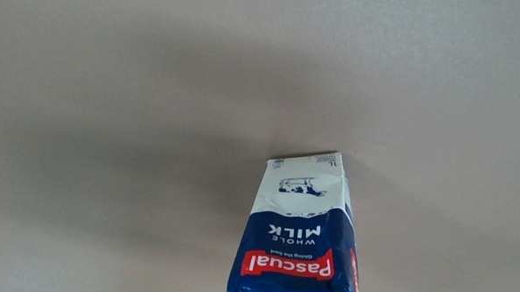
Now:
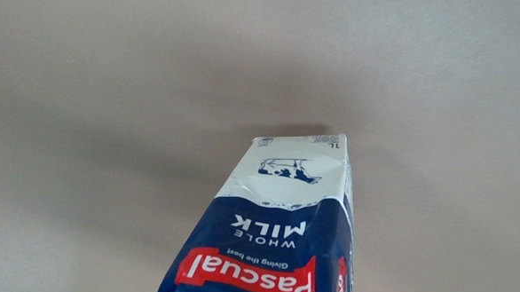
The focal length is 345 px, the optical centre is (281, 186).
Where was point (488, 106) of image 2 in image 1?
[494, 114]
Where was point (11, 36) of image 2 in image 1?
[53, 87]
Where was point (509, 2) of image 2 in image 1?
[507, 23]
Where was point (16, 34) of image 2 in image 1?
[58, 84]
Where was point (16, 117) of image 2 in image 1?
[60, 158]
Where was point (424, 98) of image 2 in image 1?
[436, 112]
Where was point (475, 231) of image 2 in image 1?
[489, 224]
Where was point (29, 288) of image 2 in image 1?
out of view
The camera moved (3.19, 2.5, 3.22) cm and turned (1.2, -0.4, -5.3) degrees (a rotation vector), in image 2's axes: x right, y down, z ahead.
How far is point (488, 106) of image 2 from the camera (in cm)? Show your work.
Same point in image 1: (494, 114)
Lens distortion: small
With the camera's turn undone = (494, 114) rotated by (-1.2, 0.4, 5.3) degrees = (502, 141)
Parallax in y = 141 − 106 = 35 px
Pixels from centre = 141 − 186 = -45 px
Depth = (focal length × move down − pixels from centre × move ahead) ÷ parallax = (345 × 2.5 − (-45) × 3.22) ÷ 35 = (862.5 − (-144.9)) ÷ 35 = 1007.4 ÷ 35 = 28.8 cm
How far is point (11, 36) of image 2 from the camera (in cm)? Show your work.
Same point in image 1: (53, 87)
Lens distortion: small
With the camera's turn undone = (53, 87) rotated by (-1.2, 0.4, 5.3) degrees = (68, 75)
Parallax in x = 68 − 11 = 57 px
Pixels from centre = 68 − 281 = -213 px
Depth = (focal length × move right − pixels from centre × move ahead) ÷ parallax = (345 × 3.19 − (-213) × 3.22) ÷ 57 = (1100.55 − (-685.86)) ÷ 57 = 1786.41 ÷ 57 = 31.3 cm
